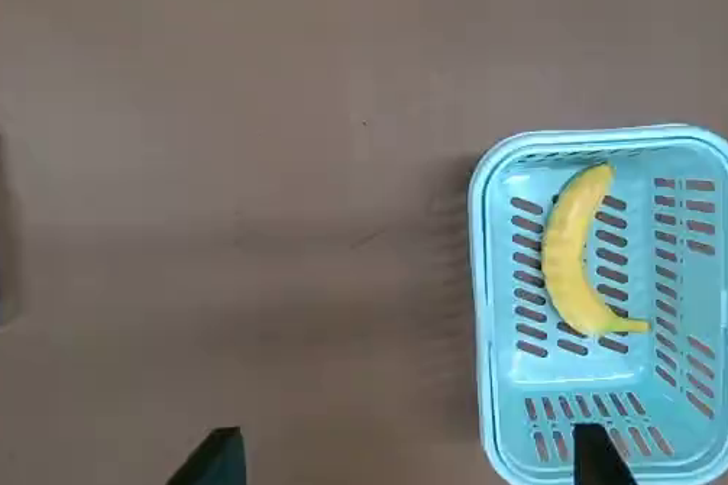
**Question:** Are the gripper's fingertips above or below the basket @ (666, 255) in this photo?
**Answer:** Below

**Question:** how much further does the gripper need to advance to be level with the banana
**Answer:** Roughly 14.5 inches

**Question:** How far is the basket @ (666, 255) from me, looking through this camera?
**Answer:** Roughly 20.0 inches

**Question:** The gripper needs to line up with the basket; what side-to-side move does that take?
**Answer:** 8.2 inches right

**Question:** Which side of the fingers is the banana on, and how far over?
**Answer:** 5.3 inches right

